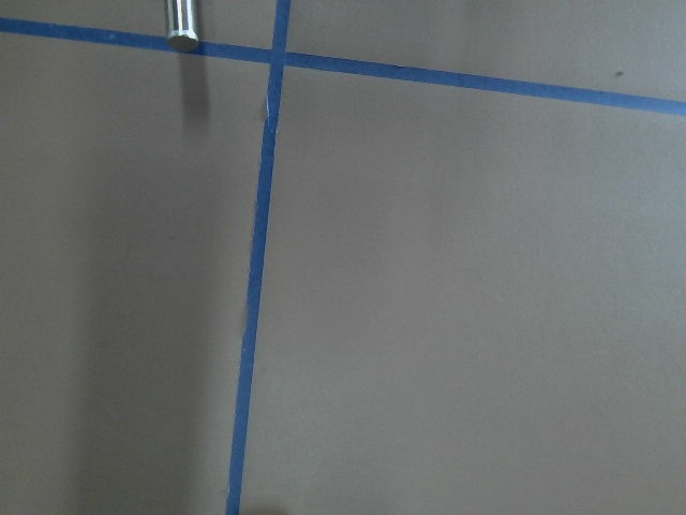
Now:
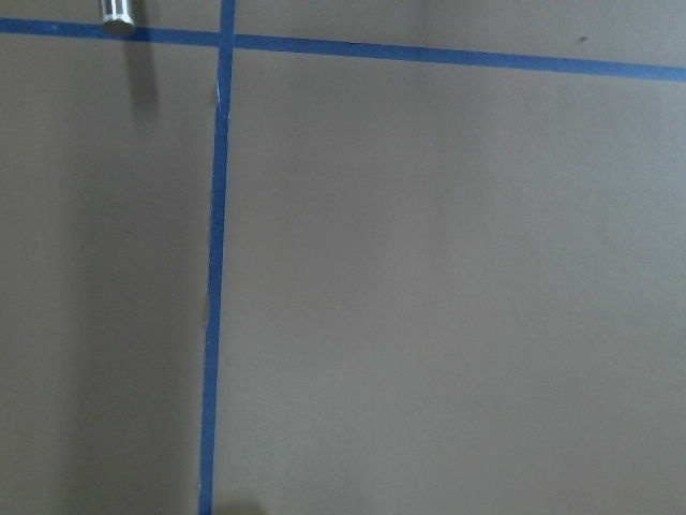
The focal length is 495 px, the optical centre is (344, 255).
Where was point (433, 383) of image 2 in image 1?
[460, 399]
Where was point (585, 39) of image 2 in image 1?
[621, 74]
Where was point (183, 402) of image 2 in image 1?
[217, 407]
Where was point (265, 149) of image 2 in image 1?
[309, 164]
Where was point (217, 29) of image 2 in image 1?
[269, 46]
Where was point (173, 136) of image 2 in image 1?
[221, 148]
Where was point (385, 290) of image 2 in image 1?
[418, 306]
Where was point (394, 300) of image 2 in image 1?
[427, 317]
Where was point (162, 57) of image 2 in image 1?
[215, 70]
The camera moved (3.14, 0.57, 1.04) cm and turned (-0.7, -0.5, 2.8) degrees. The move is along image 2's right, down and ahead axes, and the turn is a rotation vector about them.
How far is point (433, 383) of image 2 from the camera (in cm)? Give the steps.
In image 1: (460, 399)
Lens distortion: small
Without the rotation = (460, 399) rotated by (0.7, 0.5, -2.8) degrees = (471, 387)
Parallax in x = 471 - 433 = 38 px
Pixels from centre = 471 - 344 = 127 px
Depth = (focal length × move right - pixels from centre × move ahead) / parallax = (495 × 3.14 - 127 × 1.04) / 38 = (1554.3 - 132.08) / 38 = 1422.22 / 38 = 37.4 cm
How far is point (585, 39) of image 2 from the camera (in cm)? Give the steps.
In image 1: (621, 74)
Lens distortion: small
Without the rotation = (621, 74) rotated by (0.7, 0.5, -2.8) degrees = (619, 53)
Parallax in x = 619 - 585 = 34 px
Pixels from centre = 619 - 344 = 275 px
Depth = (focal length × move right - pixels from centre × move ahead) / parallax = (495 × 3.14 - 275 × 1.04) / 34 = (1554.3 - 286) / 34 = 1268.3 / 34 = 37.3 cm
